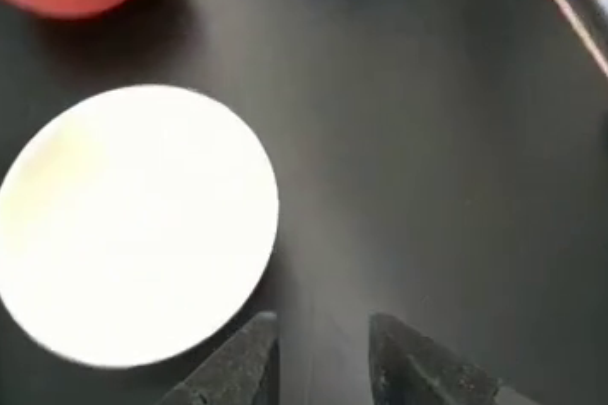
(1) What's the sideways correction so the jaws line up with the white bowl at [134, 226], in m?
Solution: 0.087 m left
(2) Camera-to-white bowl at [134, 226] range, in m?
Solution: 0.299 m
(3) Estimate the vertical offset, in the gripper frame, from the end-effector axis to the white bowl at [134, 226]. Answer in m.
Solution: 0.040 m down
